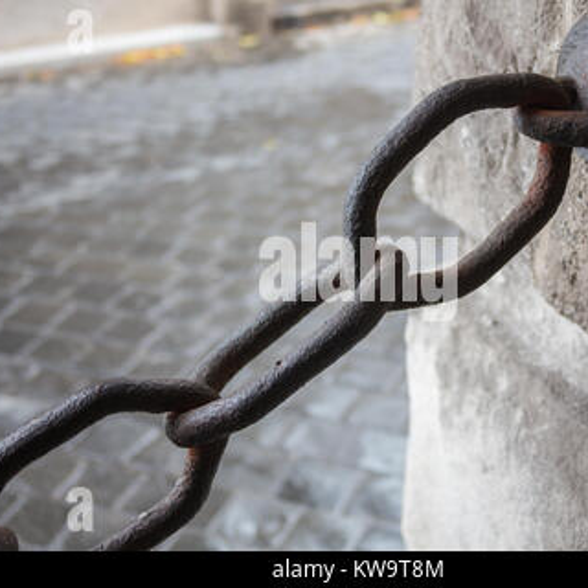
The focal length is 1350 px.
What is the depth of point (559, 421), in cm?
89.8
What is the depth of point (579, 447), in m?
0.88
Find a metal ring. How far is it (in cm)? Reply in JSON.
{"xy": [293, 364], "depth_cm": 61.5}
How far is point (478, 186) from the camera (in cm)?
89.0
